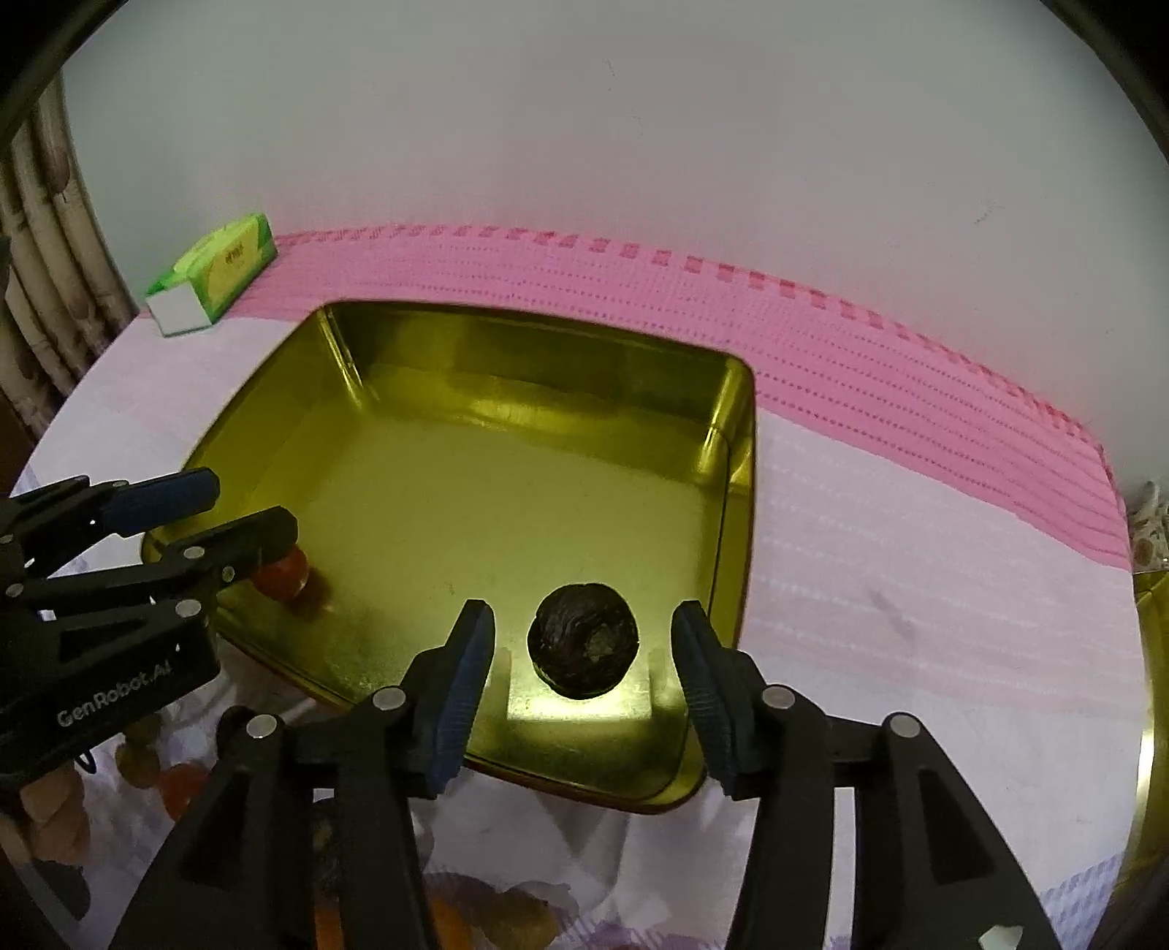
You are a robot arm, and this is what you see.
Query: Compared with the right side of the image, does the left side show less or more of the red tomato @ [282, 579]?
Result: More.
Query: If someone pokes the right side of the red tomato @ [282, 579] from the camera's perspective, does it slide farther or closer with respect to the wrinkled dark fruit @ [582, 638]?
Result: Farther.
